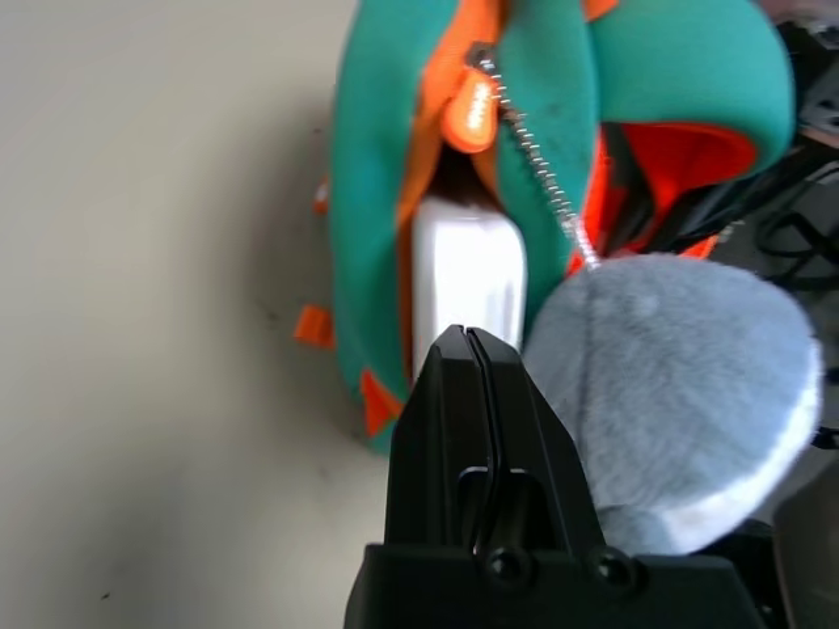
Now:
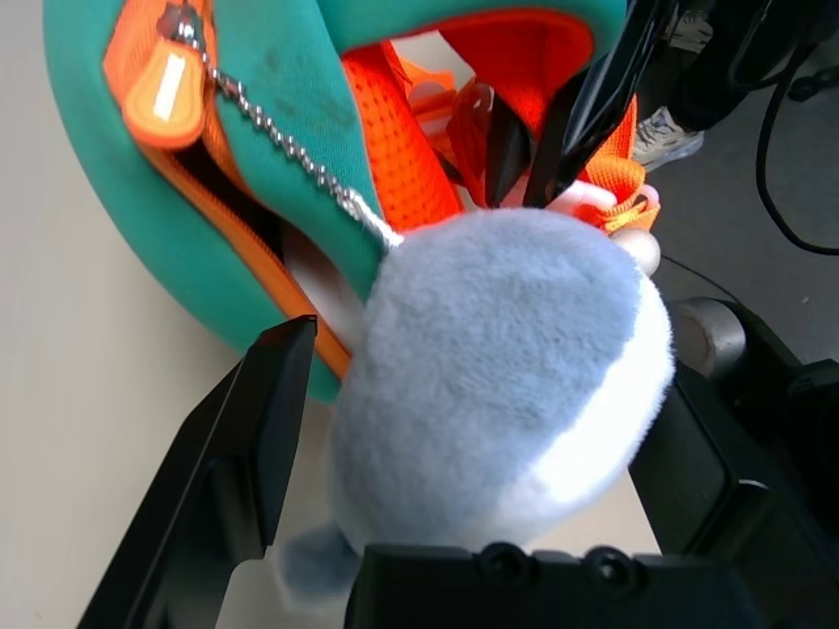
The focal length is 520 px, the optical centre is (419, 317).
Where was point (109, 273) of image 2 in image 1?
[174, 188]
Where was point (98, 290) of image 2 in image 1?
[158, 199]
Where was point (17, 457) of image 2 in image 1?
[18, 322]
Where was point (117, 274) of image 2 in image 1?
[181, 193]
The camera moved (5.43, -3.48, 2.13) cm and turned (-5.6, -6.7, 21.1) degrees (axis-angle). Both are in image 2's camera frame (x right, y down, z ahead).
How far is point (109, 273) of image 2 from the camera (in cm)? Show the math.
In image 1: (174, 188)
Lens distortion: small
With the camera's turn undone = (174, 188) rotated by (5.6, 6.7, -21.1) degrees = (202, 226)
Disparity in x = 202 − 109 = 93 px
Pixels from centre = 202 − 419 = -217 px
Depth = (focal length × move right − pixels from centre × move ahead) / disparity = (520 × 5.43 − (-217) × 2.13) / 93 = (2823.6 − (-462.21)) / 93 = 3285.81 / 93 = 35.3 cm
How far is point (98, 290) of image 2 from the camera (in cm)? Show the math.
In image 1: (158, 199)
Lens distortion: small
With the camera's turn undone = (158, 199) rotated by (5.6, 6.7, -21.1) degrees = (193, 242)
Disparity in x = 193 − 98 = 95 px
Pixels from centre = 193 − 419 = -226 px
Depth = (focal length × move right − pixels from centre × move ahead) / disparity = (520 × 5.43 − (-226) × 2.13) / 95 = (2823.6 − (-481.38)) / 95 = 3304.98 / 95 = 34.8 cm
